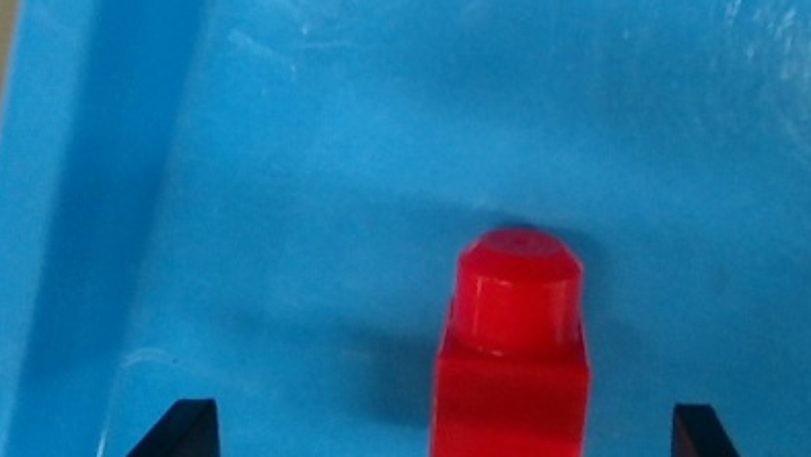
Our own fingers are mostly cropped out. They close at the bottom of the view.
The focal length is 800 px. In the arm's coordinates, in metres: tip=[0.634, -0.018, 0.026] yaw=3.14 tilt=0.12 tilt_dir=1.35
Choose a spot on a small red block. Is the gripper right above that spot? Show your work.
Small red block: at (509, 392)
Going straight down, the gripper lands at: (444, 454)
Gap right in the image ≈ 0.013 m
Gap up in the image ≈ 0.015 m
Image right, in the arm's axes = (cos(yaw), sin(yaw)) = (cos(3.14), sin(3.14)) = (-1.000, 0.002)
Image up, in the arm's axes = (-sin(yaw), cos(yaw)) = (-0.002, -1.000)
Move = gap right × image right + gap up × image up = 0.013 × (-1.000, 0.002) + 0.015 × (-0.002, -1.000) = (-0.013, -0.015) m
Target = tip + move = (0.634, -0.018) + (-0.013, -0.015) = (0.621, -0.033) m
Length of the move = √((-0.013)² + (-0.015)²) = 0.01985 m
Lined up (within 0.02 m)? 0.01985 < 0.02, so yes
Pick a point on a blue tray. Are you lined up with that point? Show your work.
Blue tray: at (653, 21)
Going straight down, the gripper lands at: (444, 454)
Gap right in the image ≈ 0.045 m
Gap up in the image ≈ 0.086 m
Image right, in the arm's axes = (cos(yaw), sin(yaw)) = (cos(3.14), sin(3.14)) = (-1.000, 0.002)
Image up, in the arm's axes = (-sin(yaw), cos(yaw)) = (-0.002, -1.000)
Move = gap right × image right + gap up × image up = 0.045 × (-1.000, 0.002) + 0.086 × (-0.002, -1.000) = (-0.045, -0.086) m
Target = tip + move = (0.634, -0.018) + (-0.045, -0.086) = (0.589, -0.104) m
Length of the move = √((-0.045)² + (-0.086)²) = 0.097 m
Lined up (within 0.02 m)? 0.097 ≥ 0.02, so no
